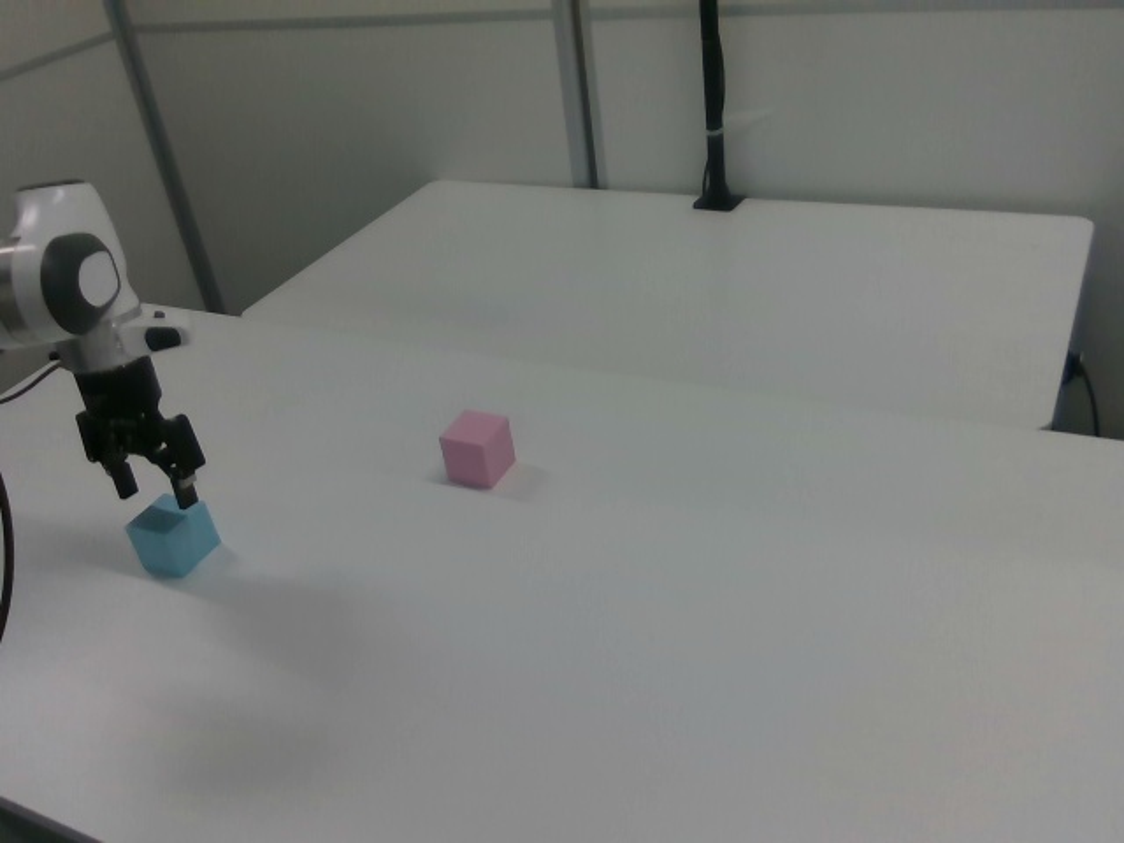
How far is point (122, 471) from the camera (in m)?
1.17
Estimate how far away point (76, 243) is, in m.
0.96
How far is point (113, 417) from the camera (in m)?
1.08
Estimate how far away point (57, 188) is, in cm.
98.7
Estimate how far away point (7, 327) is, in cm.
93.5
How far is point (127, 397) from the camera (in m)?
1.07
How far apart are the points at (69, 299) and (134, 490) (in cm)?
31.3
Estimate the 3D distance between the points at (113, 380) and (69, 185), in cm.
19.2
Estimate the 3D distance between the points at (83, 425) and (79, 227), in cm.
25.0
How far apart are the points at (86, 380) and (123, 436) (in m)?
0.08
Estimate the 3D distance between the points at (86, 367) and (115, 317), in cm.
5.8
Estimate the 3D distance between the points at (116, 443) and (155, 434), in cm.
5.7
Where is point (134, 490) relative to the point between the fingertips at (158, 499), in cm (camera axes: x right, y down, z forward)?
-3.6, -0.8, 2.3
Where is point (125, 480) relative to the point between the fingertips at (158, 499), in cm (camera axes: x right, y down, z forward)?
-4.1, -2.0, 1.2
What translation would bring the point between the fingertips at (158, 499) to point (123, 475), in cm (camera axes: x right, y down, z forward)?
-4.2, -2.6, 0.9
